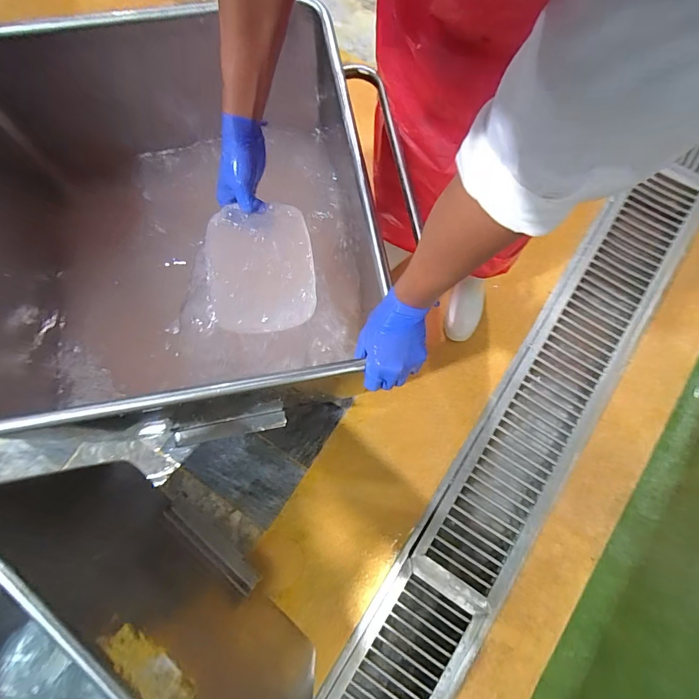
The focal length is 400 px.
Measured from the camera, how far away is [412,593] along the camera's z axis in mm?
1195

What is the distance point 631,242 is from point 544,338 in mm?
514

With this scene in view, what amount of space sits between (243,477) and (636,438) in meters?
1.18

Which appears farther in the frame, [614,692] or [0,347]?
[614,692]

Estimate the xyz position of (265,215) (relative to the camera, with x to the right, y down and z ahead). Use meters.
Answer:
(-0.116, -0.186, 0.549)

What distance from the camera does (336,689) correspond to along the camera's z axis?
1057mm

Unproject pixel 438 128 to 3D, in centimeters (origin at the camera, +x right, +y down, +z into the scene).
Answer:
(14.2, -35.1, 62.9)

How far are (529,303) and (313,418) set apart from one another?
776 mm

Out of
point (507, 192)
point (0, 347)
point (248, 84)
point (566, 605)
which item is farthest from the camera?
point (566, 605)

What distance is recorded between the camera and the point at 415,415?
3.959 feet

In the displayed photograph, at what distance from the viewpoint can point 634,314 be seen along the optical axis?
4.191 ft

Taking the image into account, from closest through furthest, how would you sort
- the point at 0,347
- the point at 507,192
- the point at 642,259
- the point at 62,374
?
the point at 507,192 < the point at 0,347 < the point at 62,374 < the point at 642,259

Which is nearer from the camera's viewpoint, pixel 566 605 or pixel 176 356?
pixel 176 356

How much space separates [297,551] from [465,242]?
1037 millimetres

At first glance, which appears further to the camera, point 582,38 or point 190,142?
point 190,142

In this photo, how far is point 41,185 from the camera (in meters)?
0.85

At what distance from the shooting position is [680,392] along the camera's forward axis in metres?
1.22

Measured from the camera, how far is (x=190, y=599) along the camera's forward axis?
2.957ft

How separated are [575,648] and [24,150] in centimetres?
176.4

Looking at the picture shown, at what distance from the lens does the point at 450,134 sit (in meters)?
0.63

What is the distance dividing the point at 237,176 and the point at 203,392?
0.29m

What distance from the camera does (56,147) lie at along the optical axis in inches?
34.26

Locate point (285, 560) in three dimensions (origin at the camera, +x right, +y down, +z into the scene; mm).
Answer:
(-179, 593, 1115)
